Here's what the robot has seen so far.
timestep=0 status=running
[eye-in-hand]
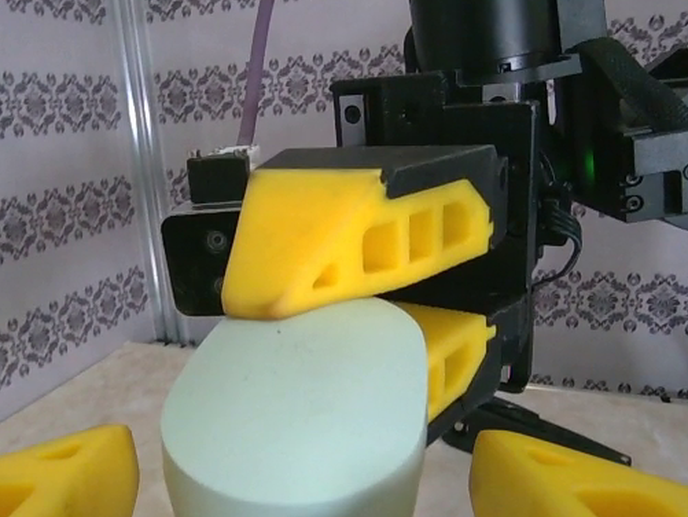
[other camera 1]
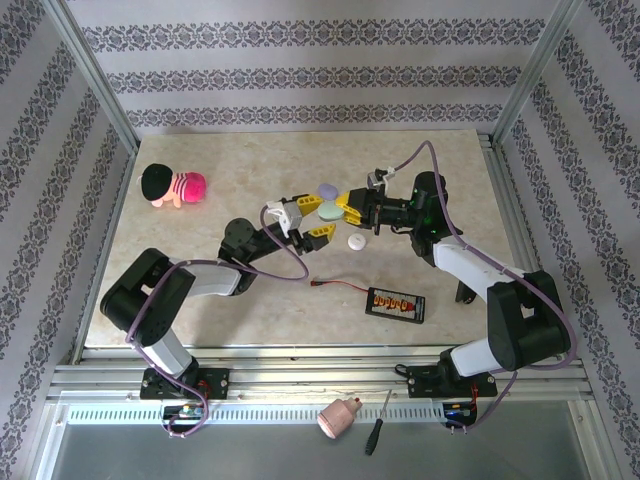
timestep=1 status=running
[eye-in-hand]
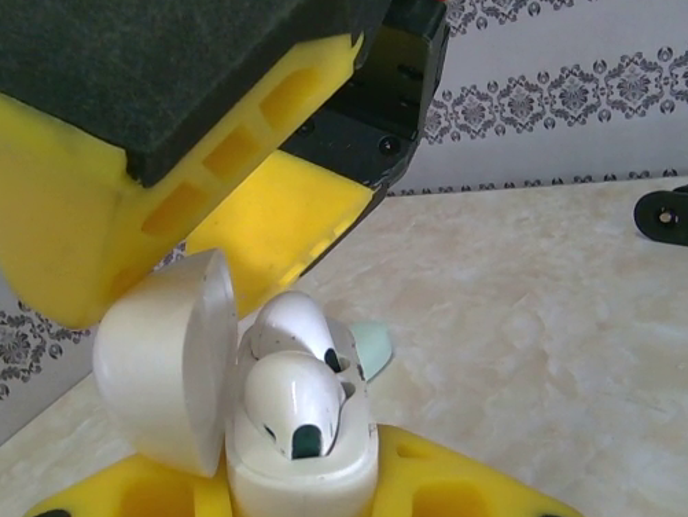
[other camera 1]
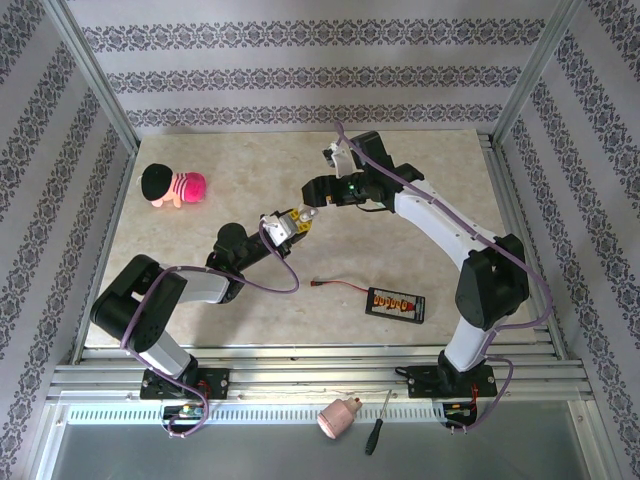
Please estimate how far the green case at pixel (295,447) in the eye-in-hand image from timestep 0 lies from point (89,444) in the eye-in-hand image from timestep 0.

3.4 cm

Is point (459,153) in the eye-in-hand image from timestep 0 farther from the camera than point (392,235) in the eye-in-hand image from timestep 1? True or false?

False

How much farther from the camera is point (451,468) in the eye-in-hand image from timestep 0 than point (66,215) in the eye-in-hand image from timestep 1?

41.1 cm

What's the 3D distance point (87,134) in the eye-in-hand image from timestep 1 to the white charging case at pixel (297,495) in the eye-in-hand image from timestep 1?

4.9 cm

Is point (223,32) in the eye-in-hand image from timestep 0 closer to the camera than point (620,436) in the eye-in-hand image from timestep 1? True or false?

False

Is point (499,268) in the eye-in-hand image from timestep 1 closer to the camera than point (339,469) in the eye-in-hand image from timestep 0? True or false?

False

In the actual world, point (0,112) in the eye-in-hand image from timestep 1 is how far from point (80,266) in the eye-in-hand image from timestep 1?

2.1 cm

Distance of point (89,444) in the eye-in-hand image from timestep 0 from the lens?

8.1 cm

